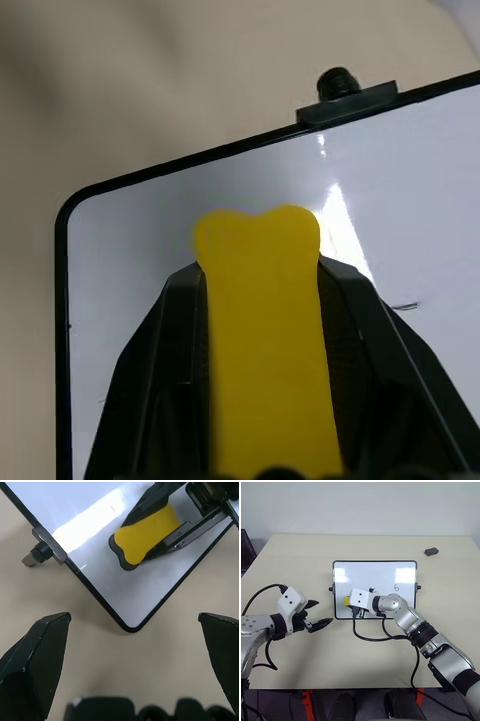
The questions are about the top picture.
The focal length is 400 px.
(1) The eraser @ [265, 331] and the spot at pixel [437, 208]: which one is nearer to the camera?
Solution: the eraser @ [265, 331]
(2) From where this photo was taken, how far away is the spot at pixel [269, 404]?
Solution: approximately 7.8 centimetres
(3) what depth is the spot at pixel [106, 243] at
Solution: approximately 11.9 centimetres
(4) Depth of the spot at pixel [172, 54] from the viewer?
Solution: approximately 19.1 centimetres
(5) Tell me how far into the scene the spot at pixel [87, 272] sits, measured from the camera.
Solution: approximately 11.7 centimetres
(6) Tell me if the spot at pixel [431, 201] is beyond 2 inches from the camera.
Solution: yep
